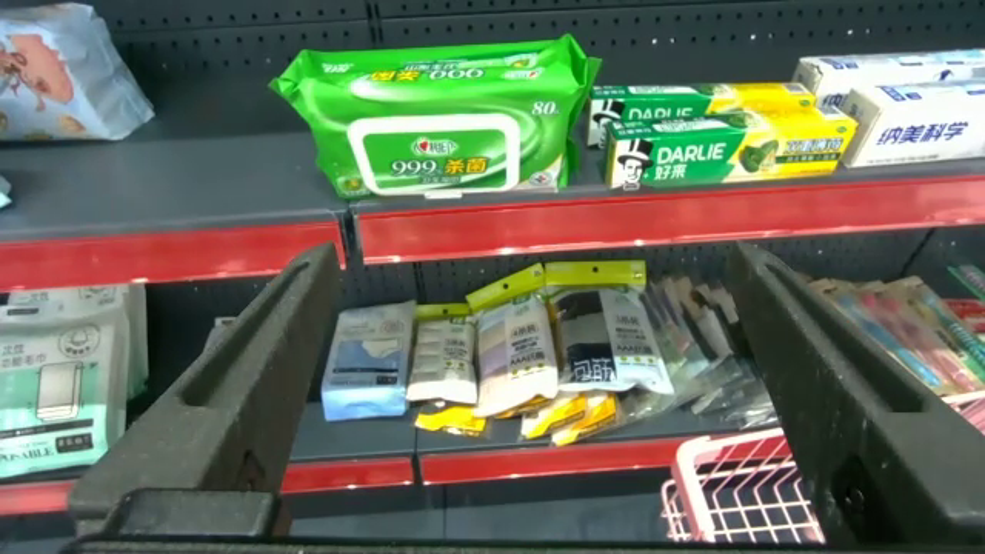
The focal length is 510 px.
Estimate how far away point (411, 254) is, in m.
0.404
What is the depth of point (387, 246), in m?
0.402
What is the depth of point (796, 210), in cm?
41.5
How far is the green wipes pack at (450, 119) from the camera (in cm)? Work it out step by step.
Real span ~ 17.9 cm
Edges: (311, 127), (580, 112)
Apparent span = sqrt((580 - 311)**2 + (127 - 112)**2) = 269 px
Depth = focal length * real span / apparent span = 510 * 17.9 / 269 = 33.9 cm
